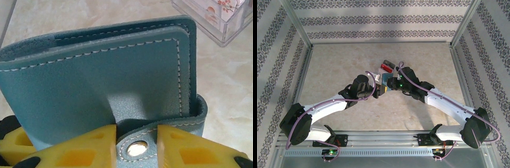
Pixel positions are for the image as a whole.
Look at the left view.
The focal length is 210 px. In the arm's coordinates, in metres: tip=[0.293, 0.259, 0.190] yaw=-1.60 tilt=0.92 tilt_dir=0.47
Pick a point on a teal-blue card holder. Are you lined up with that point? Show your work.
Teal-blue card holder: at (100, 77)
Where the gripper would land if lowered straight down: (138, 135)
Error right in the image ≈ 0.003 m
Error up in the image ≈ 0.021 m
Image right, in the arm's axes = (cos(yaw), sin(yaw)) = (cos(-1.60), sin(-1.60)) = (-0.029, -1.000)
Image up, in the arm's axes = (-sin(yaw), cos(yaw)) = (1.000, -0.029)
Move = error right * image right + error up * image up = 0.003 * (-0.029, -1.000) + 0.021 * (1.000, -0.029) = (0.021, -0.004) m
New position = tip + move = (0.293, 0.259) + (0.021, -0.004) = (0.314, 0.255) m
Length of the move = sqrt(0.021^2 + (-0.004)^2) = 0.021 m
Lined up (within 0.02 m)? 0.021 >= 0.02, so no
